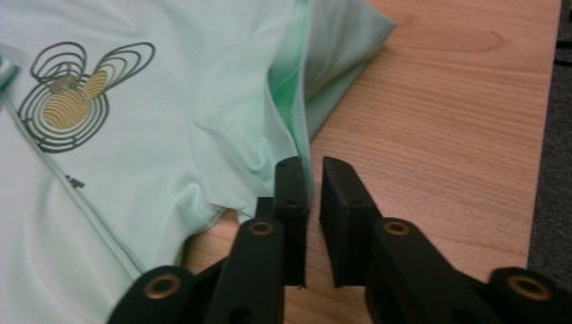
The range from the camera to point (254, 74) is 141 millimeters.
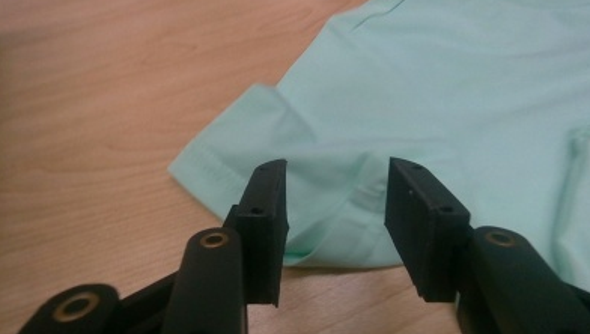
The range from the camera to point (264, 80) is 172 millimeters.
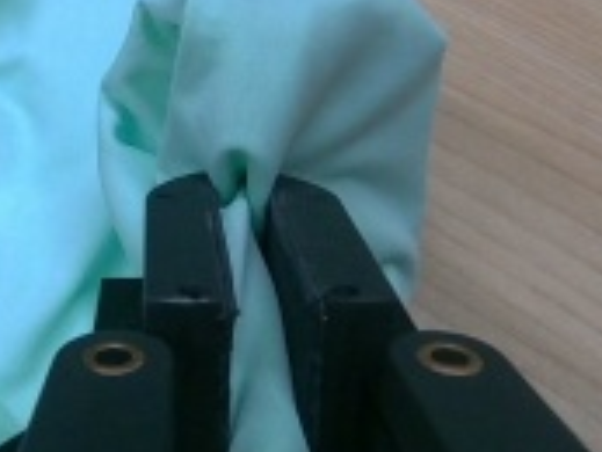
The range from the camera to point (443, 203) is 163 millimeters.
